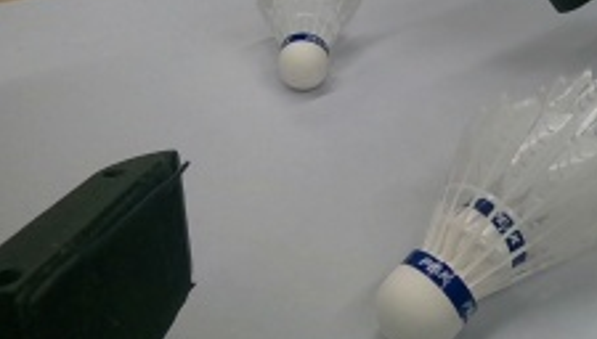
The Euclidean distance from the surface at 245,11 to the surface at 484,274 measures 29.4 centimetres.
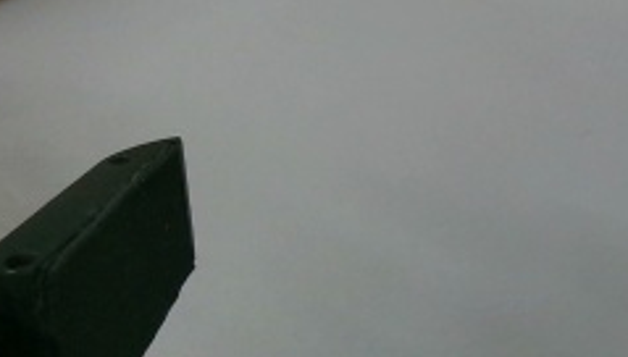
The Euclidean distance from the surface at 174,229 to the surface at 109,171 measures 1.4 centimetres.
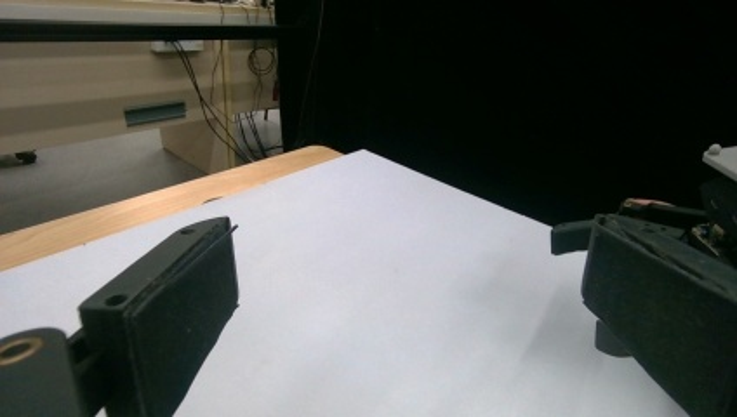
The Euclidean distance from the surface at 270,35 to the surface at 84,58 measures 55.3 centimetres.
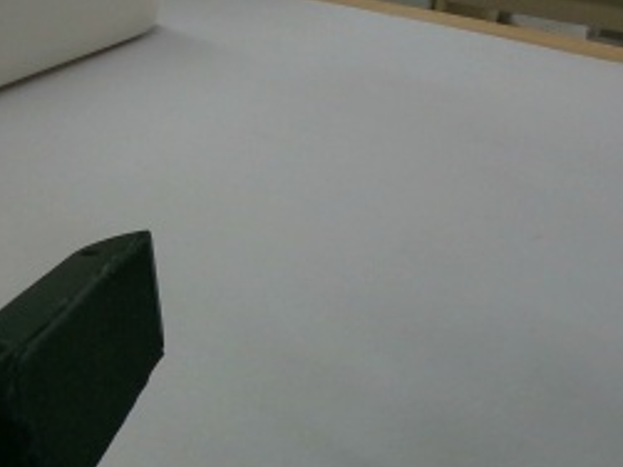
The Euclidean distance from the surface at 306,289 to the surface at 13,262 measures 12.0 centimetres.
